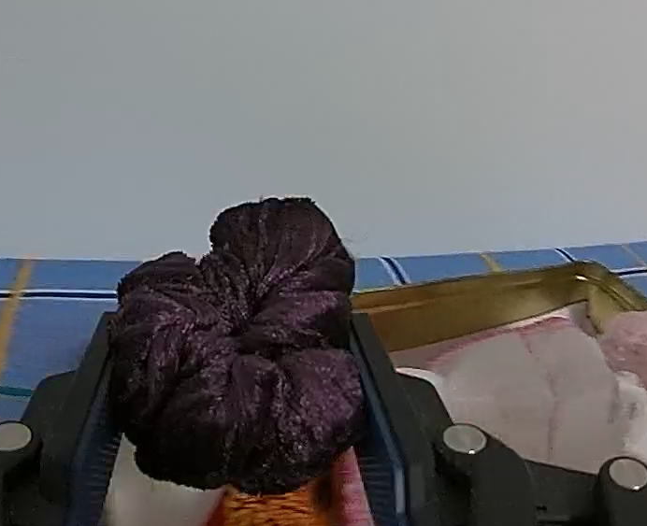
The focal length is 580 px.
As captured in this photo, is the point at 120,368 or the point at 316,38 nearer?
the point at 120,368

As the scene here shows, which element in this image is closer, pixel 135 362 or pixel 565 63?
pixel 135 362

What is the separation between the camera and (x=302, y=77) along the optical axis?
0.976 ft

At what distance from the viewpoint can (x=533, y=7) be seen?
12.44 inches

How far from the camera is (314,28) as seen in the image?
0.285 metres

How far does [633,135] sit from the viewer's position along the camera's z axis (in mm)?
406

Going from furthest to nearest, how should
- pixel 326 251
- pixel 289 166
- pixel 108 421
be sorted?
pixel 289 166 > pixel 326 251 > pixel 108 421

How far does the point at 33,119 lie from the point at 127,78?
5.5 cm

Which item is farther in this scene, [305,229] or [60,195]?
[60,195]

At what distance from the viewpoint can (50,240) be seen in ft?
0.995

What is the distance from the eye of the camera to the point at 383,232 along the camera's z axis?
37.2 centimetres

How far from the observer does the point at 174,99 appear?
0.283 metres

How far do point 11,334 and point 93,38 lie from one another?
0.158m

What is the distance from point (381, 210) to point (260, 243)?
25.3 cm

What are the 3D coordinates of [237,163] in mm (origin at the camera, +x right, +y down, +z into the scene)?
(-47, -55, 314)

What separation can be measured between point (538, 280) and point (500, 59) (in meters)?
0.135

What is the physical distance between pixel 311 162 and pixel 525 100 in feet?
0.494

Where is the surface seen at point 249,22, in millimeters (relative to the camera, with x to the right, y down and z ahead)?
(-36, -121, 272)

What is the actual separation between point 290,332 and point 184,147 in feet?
0.721

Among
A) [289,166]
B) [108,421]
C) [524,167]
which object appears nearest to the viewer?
[108,421]

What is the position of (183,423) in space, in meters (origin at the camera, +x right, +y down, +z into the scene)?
(-0.022, 0.026, 0.089)

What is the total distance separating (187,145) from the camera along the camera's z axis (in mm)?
299

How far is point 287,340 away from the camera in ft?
0.338
